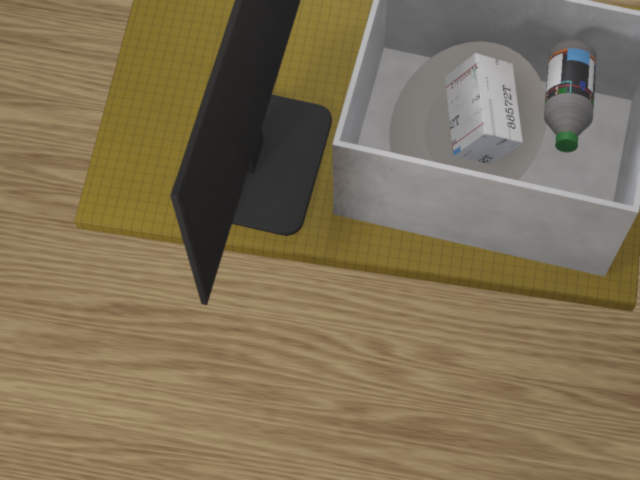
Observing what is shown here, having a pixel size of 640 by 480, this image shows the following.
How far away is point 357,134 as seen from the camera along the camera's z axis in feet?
6.075

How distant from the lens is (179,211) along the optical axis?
1402 mm

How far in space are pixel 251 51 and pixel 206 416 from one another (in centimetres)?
103.8

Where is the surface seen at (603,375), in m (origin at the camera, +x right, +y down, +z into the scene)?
(0.554, 0.265, 2.458)

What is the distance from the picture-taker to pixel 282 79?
6.343 ft

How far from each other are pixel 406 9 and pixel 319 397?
35.22 inches

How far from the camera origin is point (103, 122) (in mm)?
1908

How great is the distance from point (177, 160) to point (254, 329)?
69.7 centimetres

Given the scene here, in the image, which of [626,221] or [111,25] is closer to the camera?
[626,221]

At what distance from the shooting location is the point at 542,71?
74.70 inches

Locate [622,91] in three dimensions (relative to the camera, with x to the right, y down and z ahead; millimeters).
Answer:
(455, -223, 1891)

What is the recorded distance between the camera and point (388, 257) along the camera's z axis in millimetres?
1814

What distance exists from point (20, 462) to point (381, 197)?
104.9 centimetres

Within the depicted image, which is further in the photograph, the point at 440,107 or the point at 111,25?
the point at 111,25

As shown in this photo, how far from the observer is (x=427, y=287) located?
2.536 m

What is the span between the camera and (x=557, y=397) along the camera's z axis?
2.442m

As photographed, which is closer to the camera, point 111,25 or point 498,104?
point 498,104
